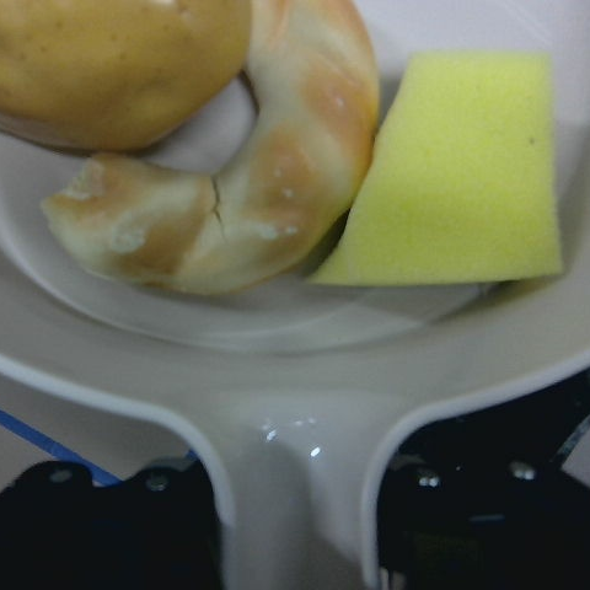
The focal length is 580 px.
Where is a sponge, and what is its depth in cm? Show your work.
Pixel: (455, 202)
Edge pixels: (427, 51), (436, 283)
Apparent size = sqrt((436 - 427)**2 + (283 - 51)**2) = 232 px
Actual size ~ 6.0 cm
Distance = focal length * actual size / apparent size = 580 * 6.0 / 232 = 15.0 cm
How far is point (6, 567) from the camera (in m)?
0.086
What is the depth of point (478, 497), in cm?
9.9
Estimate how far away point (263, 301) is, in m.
0.168
